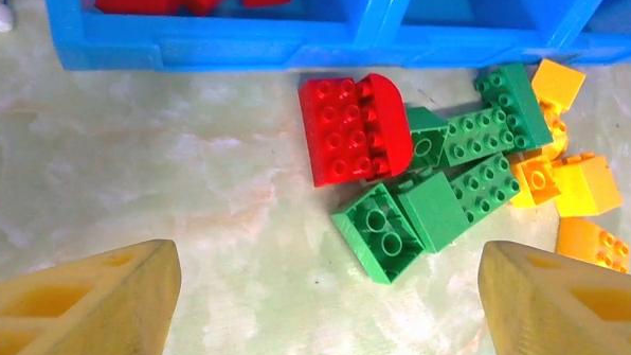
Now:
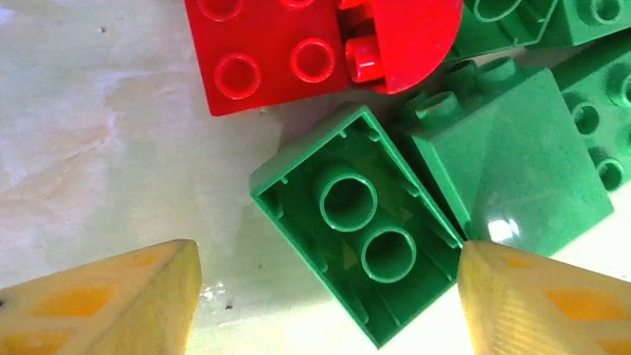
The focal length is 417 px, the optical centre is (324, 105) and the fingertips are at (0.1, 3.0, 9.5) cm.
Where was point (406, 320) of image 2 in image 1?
[399, 271]
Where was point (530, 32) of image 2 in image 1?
[434, 161]
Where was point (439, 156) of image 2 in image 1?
[410, 199]
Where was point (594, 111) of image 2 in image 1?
[460, 191]
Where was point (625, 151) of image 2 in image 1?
[474, 208]
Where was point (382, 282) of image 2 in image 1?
[389, 255]
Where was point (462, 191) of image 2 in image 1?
[419, 214]
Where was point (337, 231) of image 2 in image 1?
[372, 232]
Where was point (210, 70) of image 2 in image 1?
[329, 165]
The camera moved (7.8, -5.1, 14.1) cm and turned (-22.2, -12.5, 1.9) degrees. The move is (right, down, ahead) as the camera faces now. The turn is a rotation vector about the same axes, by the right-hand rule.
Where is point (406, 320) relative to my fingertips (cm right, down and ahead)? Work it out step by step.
In image 1: (399, 271)
Lens distortion: small
Without the rotation = (399, 271) rotated by (22.2, 12.5, -1.9) degrees = (493, 102)
Disparity in y = 102 - 320 = -218 px
Pixels from centre = 102 - 105 = -3 px
Depth = (focal length * move down - pixels from centre * move ahead) / disparity = (417 * (-5.1) - (-3) * 14.1) / (-218) = (-2126.7 - (-42.3)) / (-218) = -2084.4 / (-218) = 9.6 cm
Right of the camera = (x - centre x) * depth / focal length = (406 - 324) * 9.6 / 417 = 1.9 cm
Down from the camera = (y - centre y) * depth / focal length = (320 - 105) * 9.6 / 417 = 4.9 cm
From the fingertips = (right, down, depth) - fingertips = (1.9, 4.9, 9.6) - (0.1, 3.0, 9.5) = (1.8, 1.9, 0.1) cm
Between the fingers? maybe
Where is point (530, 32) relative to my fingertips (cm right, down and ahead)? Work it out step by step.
In image 1: (434, 161)
Lens distortion: small
Without the rotation = (434, 161) rotated by (22.2, 12.5, -1.9) degrees = (544, -12)
Disparity in y = -12 - 32 = -44 px
Pixels from centre = -12 - 105 = -117 px
Depth = (focal length * move down - pixels from centre * move ahead) / disparity = (417 * (-5.1) - (-117) * 14.1) / (-44) = (-2126.7 - (-1649.7)) / (-44) = -477 / (-44) = 10.8 cm
Right of the camera = (x - centre x) * depth / focal length = (530 - 324) * 10.8 / 417 = 5.3 cm
Down from the camera = (y - centre y) * depth / focal length = (32 - 105) * 10.8 / 417 = -1.9 cm
From the fingertips = (right, down, depth) - fingertips = (5.3, -1.9, 10.8) - (0.1, 3.0, 9.5) = (5.2, -4.9, 1.3) cm
Between the fingers? no
